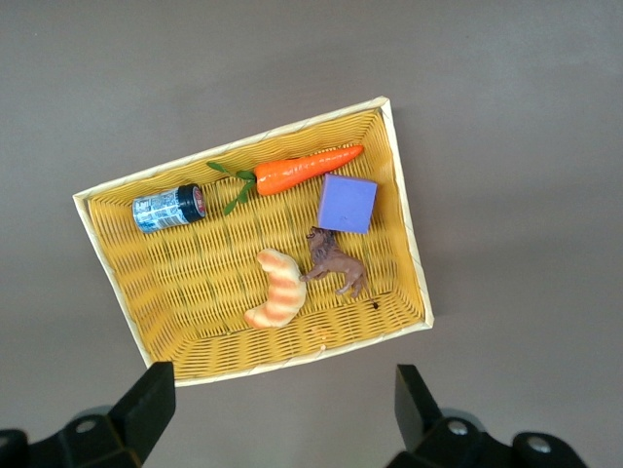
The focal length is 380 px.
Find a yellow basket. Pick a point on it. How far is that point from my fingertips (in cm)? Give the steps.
Where the fingertips would meet: at (289, 372), depth: about 16.4 cm
Yellow basket: at (107, 253), depth: about 47.0 cm
Ahead = object depth - fingertip depth = 47.0 - 16.4 = 30.6 cm
Right of the fingertips: about -24.8 cm
Down from the fingertips: about -3.7 cm
Straight-line distance = sqrt(ahead^2 + right^2 + down^2) = sqrt(30.6^2 + (-24.8)^2 + (-3.7)^2) = 39.6 cm
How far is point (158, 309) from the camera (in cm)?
53.1
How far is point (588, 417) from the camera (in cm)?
57.8
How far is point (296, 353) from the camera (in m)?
0.499
